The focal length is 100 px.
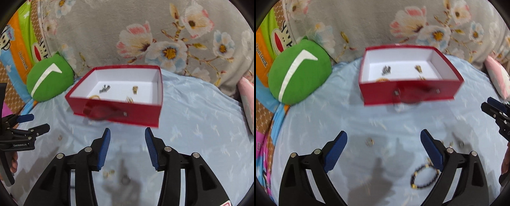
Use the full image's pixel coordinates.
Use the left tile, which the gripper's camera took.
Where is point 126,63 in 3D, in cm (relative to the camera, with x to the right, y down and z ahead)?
(-0.7, -23.1, 48.8)

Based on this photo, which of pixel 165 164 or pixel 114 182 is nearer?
pixel 165 164

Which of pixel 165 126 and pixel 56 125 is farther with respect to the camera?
pixel 56 125

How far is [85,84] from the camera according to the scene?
0.415 metres

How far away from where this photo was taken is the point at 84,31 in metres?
0.356

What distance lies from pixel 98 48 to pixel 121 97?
0.300m

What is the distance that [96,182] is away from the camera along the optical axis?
0.168 metres

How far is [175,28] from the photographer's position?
28.0 cm

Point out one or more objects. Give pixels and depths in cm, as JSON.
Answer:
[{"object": "red box", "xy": [121, 111], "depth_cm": 27.0}, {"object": "silver watch", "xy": [104, 88], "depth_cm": 44.6}]

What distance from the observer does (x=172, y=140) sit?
0.246 metres

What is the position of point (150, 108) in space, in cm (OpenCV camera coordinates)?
(5.5, 0.4, 23.7)

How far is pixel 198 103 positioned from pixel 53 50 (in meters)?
0.917

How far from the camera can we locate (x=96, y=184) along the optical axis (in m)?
0.165

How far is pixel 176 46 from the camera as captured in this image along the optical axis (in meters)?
0.346

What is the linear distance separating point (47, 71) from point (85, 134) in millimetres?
499

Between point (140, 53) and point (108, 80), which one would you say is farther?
point (108, 80)

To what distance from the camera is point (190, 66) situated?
0.409 m

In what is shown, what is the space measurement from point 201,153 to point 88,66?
66.9cm
